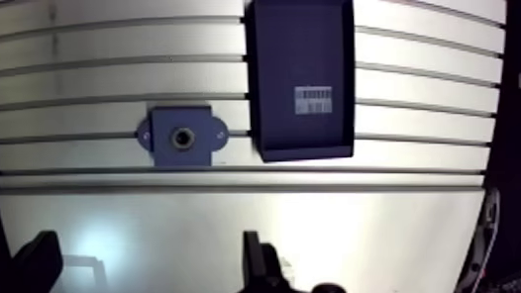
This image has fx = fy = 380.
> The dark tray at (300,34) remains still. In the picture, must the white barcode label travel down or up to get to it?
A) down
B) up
B) up
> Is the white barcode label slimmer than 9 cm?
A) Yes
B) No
A) Yes
